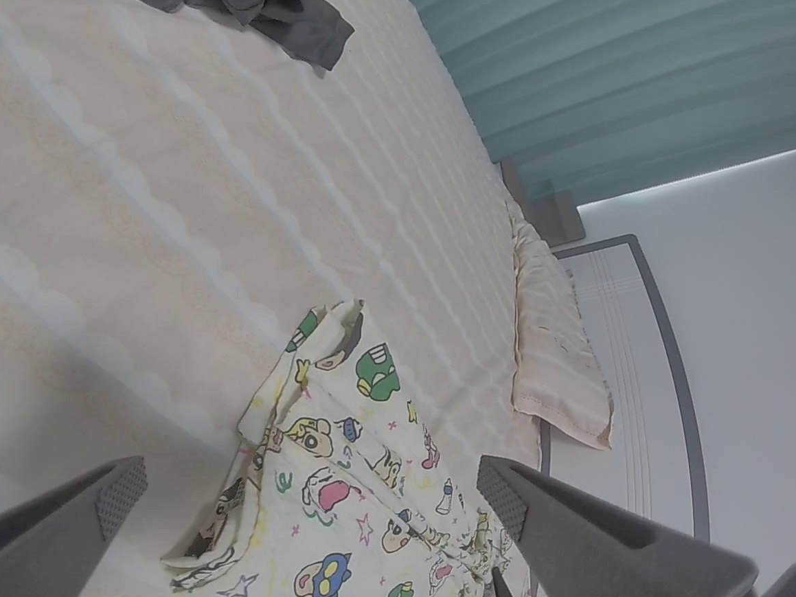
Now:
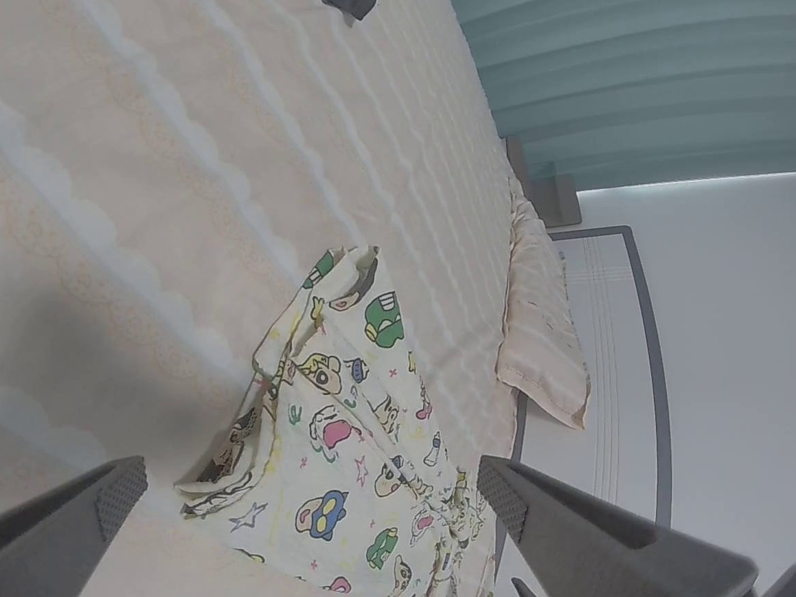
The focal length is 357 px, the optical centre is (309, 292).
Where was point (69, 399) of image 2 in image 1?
[50, 482]
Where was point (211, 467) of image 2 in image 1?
[198, 540]
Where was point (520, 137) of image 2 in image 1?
[514, 160]
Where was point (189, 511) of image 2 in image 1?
[177, 585]
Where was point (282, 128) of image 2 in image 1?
[253, 193]
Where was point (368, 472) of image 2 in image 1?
[372, 530]
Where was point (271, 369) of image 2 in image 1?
[256, 437]
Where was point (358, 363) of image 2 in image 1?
[349, 422]
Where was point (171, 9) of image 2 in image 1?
[130, 88]
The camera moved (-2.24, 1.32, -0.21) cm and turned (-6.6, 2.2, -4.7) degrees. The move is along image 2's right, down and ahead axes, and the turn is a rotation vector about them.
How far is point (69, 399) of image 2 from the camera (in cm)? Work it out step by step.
Same point in image 1: (50, 482)
Lens distortion: too large to triangulate
Estimated depth ≈ 12.4 cm
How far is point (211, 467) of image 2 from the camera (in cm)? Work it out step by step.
Same point in image 1: (198, 540)
Lens distortion: too large to triangulate
Estimated depth ≈ 17.1 cm
